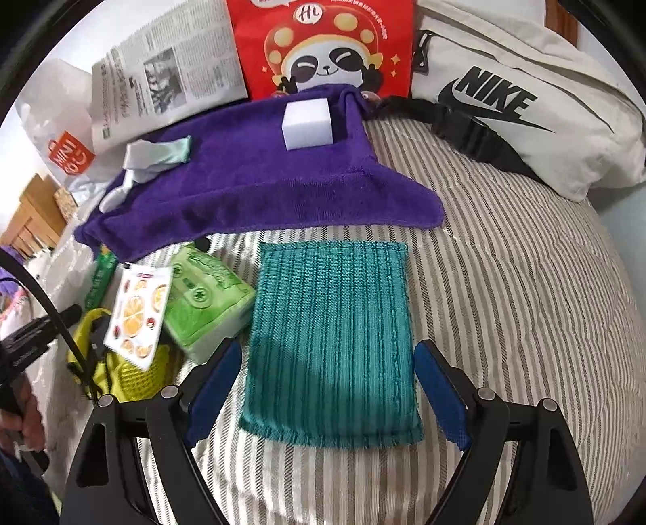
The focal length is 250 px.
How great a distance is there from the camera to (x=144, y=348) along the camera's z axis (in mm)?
110

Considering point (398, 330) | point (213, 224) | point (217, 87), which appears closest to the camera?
point (398, 330)

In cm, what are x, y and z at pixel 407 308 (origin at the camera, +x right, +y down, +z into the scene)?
(4.3, 1.8, 12.8)

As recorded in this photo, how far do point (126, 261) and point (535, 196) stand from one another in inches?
16.69

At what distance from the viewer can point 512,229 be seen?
0.545ft

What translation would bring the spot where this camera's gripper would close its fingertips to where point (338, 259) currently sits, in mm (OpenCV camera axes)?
(5, -46, 16)

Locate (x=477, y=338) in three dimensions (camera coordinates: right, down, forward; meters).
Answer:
(0.091, 0.039, 0.128)

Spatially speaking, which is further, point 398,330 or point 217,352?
point 398,330

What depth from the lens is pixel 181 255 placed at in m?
0.15

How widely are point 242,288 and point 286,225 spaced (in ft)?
0.21

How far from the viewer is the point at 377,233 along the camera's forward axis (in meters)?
0.17

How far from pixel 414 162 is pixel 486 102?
0.13 meters

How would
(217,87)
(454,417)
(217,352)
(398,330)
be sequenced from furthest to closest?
1. (217,87)
2. (398,330)
3. (217,352)
4. (454,417)

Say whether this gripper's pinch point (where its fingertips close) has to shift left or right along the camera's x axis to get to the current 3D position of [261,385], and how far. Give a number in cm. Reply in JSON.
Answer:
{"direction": "left", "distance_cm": 3.4}

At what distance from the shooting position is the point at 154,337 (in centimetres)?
11.1

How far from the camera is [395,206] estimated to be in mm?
164

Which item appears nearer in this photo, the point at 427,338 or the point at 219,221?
the point at 427,338

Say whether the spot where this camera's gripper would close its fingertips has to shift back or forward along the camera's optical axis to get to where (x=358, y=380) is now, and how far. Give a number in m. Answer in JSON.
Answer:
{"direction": "back", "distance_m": 0.018}

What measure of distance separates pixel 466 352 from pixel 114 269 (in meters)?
0.32

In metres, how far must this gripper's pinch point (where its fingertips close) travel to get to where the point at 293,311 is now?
0.03

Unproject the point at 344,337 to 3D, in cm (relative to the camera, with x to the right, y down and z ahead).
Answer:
(0.8, 3.1, 12.2)

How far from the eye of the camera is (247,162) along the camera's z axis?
237mm

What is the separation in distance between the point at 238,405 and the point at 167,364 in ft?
0.19

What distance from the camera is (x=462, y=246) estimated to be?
0.16 meters

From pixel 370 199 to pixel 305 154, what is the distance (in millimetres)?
110

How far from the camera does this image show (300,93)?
26.1 centimetres

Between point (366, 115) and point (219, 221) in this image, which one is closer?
point (219, 221)
